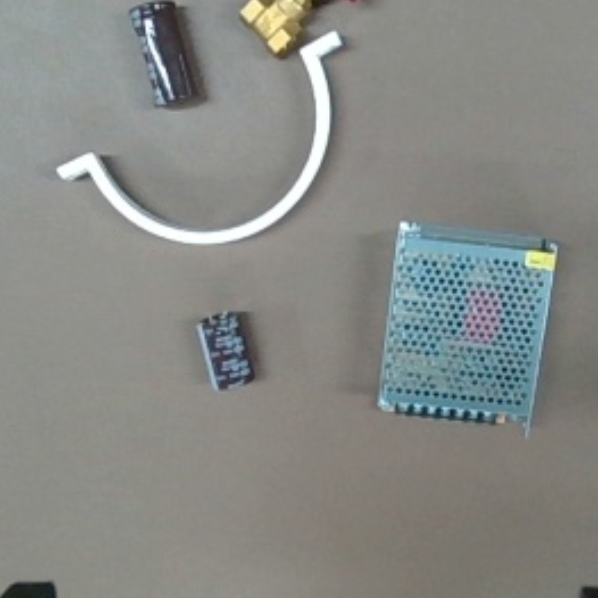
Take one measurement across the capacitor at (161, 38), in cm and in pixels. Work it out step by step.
True span ≈ 6.4 cm
Edges: (152, 2), (180, 105)
Span in the image = sqrt((180 - 152)^2 + (105 - 2)^2) = 107 px
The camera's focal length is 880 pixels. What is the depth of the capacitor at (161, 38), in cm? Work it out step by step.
Depth = focal length * true span / span in the image = 880 * 6.4 / 107 = 52.6 cm
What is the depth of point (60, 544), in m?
0.633
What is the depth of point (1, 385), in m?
0.610
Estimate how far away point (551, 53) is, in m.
0.570
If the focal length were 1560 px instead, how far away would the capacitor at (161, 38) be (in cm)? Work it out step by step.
Depth = focal length * true span / span in the image = 1560 * 6.4 / 107 = 93.3 cm
